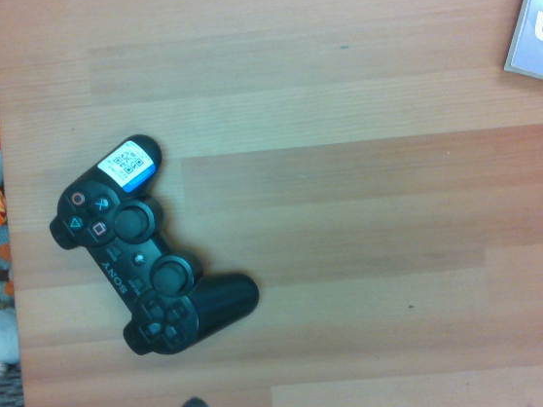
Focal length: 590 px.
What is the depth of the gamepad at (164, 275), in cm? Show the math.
Physical size ~ 14.0 cm
Edge pixels: (89, 168), (207, 336)
Size in the image = sqrt((207 - 89)**2 + (336 - 168)**2) = 205 px
Depth = focal length * physical size / size in the image = 590 * 14.0 / 205 = 40.3 cm
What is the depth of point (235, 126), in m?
0.44
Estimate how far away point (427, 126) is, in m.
0.44
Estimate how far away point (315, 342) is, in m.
0.44
